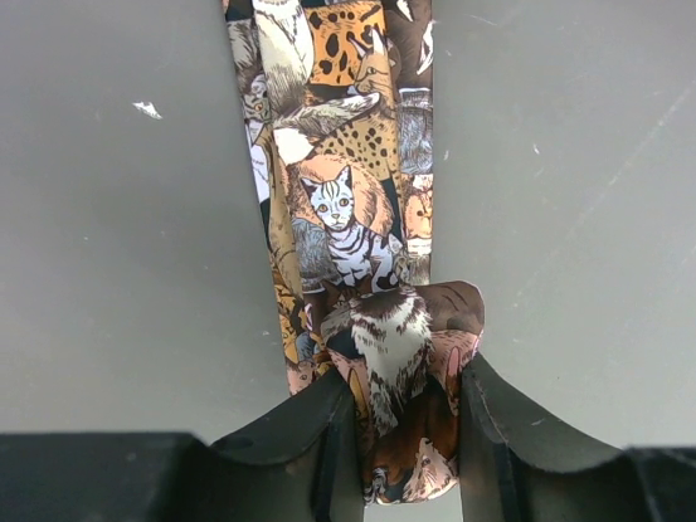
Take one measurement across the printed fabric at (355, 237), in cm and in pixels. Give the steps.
Actual size ≈ 4.6 cm
Edges: (268, 251), (431, 225)
Apparent size = √((431 - 268)² + (251 - 225)²) = 165 px
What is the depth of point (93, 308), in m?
0.142
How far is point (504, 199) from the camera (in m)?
0.145
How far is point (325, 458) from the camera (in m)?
0.067
